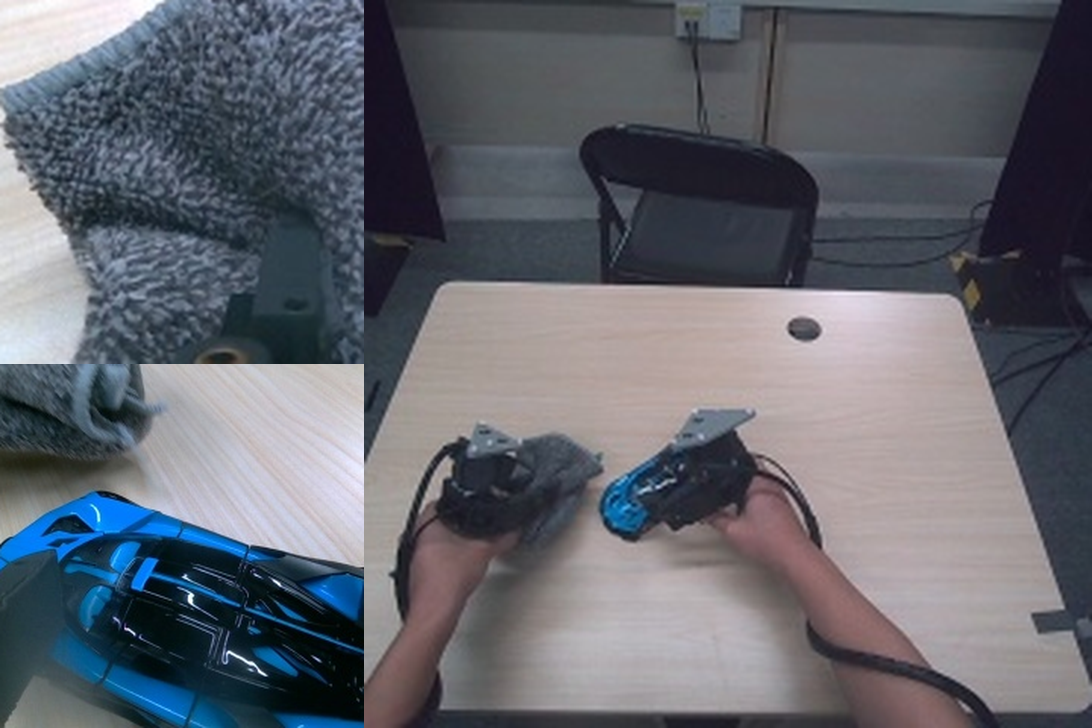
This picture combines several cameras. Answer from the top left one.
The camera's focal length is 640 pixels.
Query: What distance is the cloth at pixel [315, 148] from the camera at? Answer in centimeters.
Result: It's roughly 8.6 cm from the lens.
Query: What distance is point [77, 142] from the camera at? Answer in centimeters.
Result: It's roughly 11.5 cm from the lens.
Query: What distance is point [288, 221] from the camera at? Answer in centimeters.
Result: It's roughly 9.0 cm from the lens.
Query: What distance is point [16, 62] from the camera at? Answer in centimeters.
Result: It's roughly 20.0 cm from the lens.
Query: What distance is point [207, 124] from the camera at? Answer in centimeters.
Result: It's roughly 9.9 cm from the lens.
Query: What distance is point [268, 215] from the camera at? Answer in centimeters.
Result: It's roughly 9.8 cm from the lens.
